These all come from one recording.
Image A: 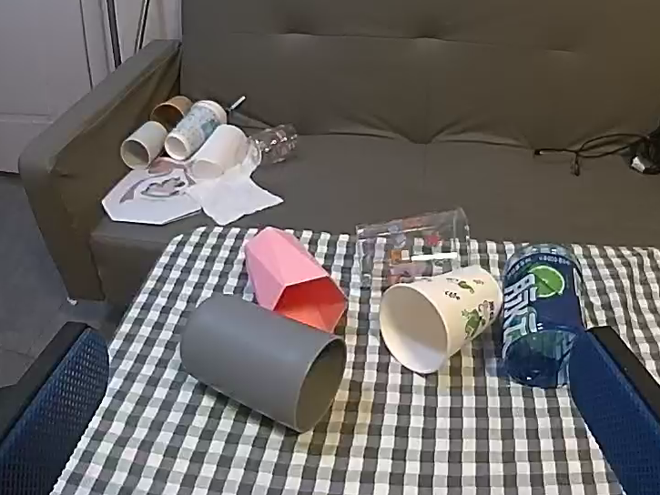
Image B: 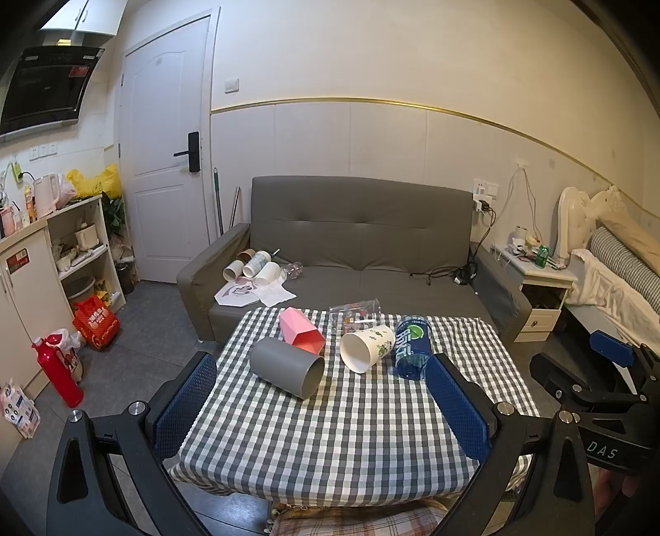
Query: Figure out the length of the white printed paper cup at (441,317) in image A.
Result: 96 mm
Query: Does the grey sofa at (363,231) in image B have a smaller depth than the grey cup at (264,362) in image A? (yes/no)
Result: no
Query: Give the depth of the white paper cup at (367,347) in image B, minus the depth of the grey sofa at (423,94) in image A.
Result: -869 mm
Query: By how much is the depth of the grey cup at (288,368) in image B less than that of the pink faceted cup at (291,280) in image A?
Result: 76 mm
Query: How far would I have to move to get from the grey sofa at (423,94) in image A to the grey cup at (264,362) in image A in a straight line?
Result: 987 mm
